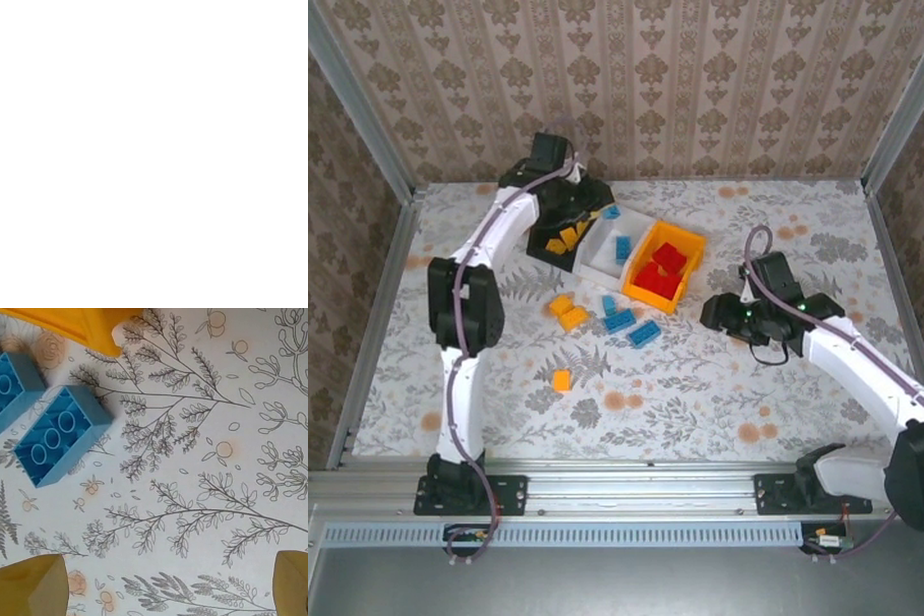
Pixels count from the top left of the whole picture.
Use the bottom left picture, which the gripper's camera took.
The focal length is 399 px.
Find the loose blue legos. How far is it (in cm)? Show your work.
Location: (62, 435)
Endpoints: (28, 475), (95, 394)
Size in the image = √((95 - 28)² + (475 - 394)²) = 105 px
Real size ≈ 6.8 cm
Depth = focal length · real size / size in the image = 399 · 6.8 / 105 = 25.8 cm
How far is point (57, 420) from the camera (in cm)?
25.0
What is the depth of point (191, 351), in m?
0.220
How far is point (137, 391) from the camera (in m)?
0.238
